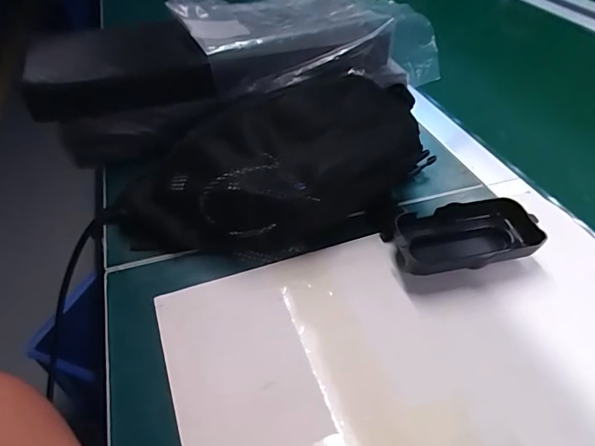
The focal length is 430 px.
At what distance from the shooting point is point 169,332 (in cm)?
28.6

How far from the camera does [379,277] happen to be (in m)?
0.326

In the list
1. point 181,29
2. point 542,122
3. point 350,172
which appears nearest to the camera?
point 350,172

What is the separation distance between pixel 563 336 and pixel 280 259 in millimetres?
206

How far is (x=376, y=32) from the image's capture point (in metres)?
0.432

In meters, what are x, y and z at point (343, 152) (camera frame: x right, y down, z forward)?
(0.039, -0.060, 0.364)

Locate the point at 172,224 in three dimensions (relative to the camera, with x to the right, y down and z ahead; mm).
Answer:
(-101, 1, 343)

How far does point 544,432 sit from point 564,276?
12.1cm

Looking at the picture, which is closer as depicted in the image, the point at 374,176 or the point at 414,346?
the point at 414,346

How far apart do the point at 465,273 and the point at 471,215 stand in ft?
0.173

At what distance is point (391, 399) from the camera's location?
0.865 ft

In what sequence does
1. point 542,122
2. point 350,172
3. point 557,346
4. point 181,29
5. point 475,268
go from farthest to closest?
point 542,122
point 181,29
point 350,172
point 475,268
point 557,346

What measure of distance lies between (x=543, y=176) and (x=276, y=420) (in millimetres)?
999

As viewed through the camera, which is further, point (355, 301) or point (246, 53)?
point (246, 53)

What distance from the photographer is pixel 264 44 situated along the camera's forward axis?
39.7 centimetres

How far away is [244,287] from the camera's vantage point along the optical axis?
32.0cm

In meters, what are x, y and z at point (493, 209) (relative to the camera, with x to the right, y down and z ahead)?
(0.158, -0.011, 0.345)

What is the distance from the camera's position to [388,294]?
318 millimetres

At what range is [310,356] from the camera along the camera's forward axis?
282 millimetres

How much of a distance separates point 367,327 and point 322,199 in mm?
112

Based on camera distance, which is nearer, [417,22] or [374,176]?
[374,176]

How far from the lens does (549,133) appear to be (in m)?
0.951

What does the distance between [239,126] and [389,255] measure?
0.530 ft
